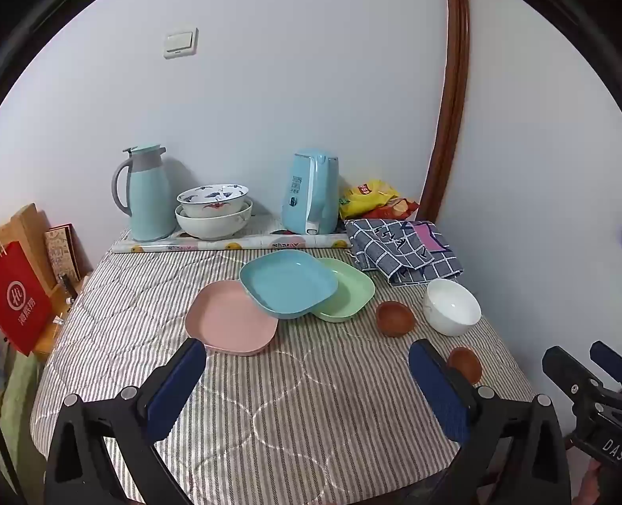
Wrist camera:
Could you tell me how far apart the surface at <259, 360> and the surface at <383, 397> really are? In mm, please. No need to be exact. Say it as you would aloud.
One hundred eighty-five millimetres
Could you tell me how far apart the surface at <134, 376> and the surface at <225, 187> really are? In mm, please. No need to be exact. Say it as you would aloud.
Five hundred twenty-two millimetres
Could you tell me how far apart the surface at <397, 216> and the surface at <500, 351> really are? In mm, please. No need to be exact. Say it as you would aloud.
Four hundred fourteen millimetres
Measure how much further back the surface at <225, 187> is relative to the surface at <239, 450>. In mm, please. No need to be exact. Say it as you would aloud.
Four hundred twenty-eight millimetres
